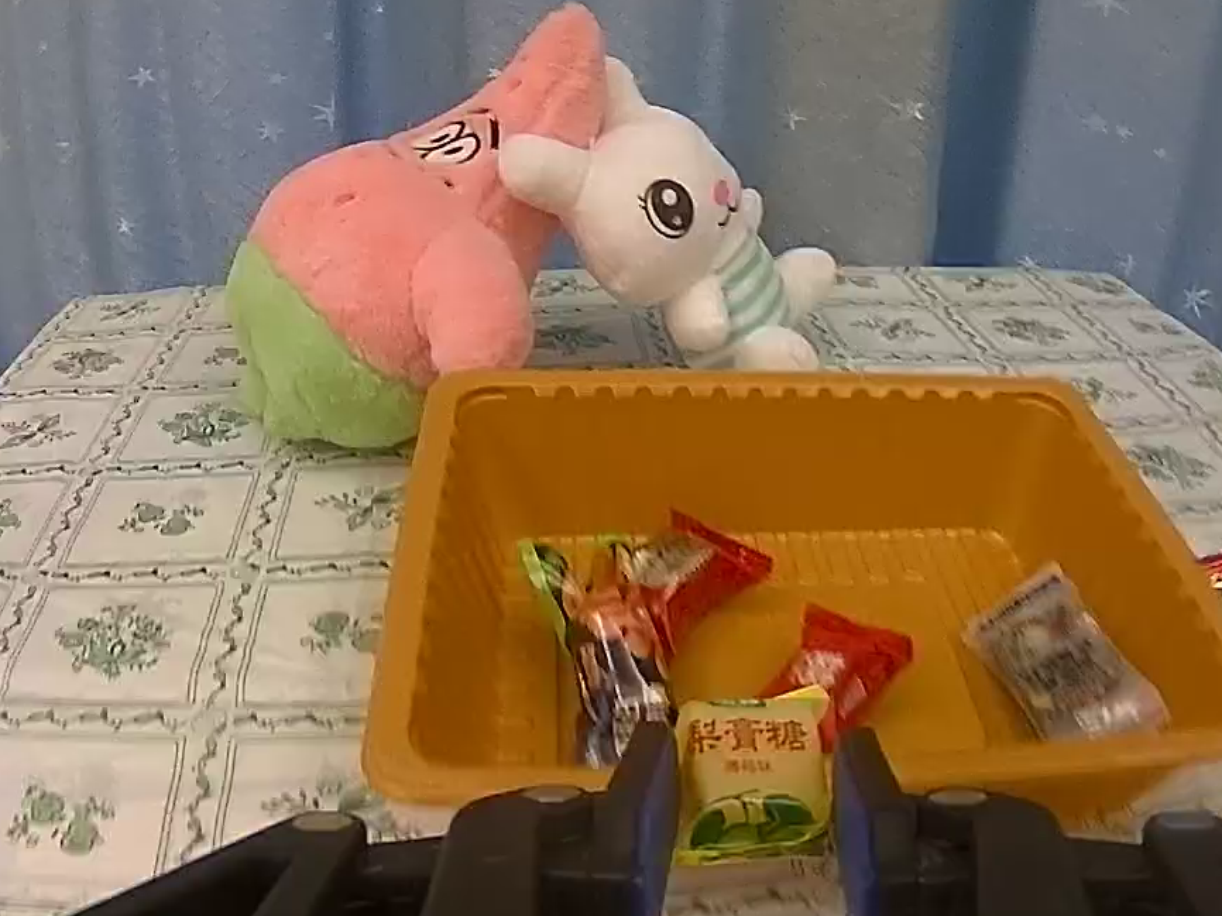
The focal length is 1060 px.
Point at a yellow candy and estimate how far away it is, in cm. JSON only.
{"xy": [755, 776], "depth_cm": 14.1}
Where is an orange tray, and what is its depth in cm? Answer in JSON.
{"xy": [790, 421], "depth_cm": 42.4}
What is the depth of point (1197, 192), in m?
0.808
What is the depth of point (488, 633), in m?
0.360
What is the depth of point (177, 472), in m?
0.447
